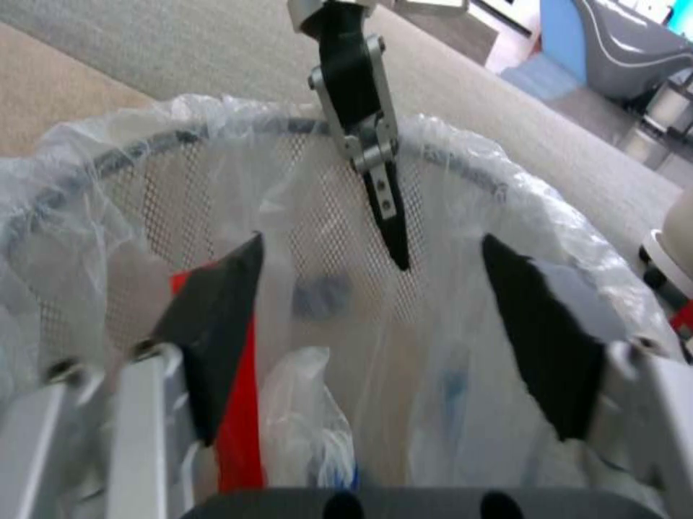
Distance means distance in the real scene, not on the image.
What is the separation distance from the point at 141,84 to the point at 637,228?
2.257 metres

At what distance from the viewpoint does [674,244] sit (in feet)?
4.410

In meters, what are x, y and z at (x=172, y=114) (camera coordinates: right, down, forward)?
(-0.098, -0.060, 0.194)

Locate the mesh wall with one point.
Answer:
[325, 217]

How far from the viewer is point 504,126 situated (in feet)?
6.267

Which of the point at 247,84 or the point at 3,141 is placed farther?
the point at 247,84

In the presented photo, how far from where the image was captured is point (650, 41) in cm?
384.2

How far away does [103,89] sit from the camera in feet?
2.314

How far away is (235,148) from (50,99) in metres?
0.652

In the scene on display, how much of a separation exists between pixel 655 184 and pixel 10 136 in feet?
11.149

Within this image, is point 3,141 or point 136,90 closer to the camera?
point 3,141

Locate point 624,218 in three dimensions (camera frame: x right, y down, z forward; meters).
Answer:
(1.462, -0.162, 1.837)

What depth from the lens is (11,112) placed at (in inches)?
22.69

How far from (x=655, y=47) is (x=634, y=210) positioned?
118.00 inches

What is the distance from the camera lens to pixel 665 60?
3850 mm

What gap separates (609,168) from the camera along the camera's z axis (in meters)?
2.283

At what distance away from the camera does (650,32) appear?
3819 millimetres
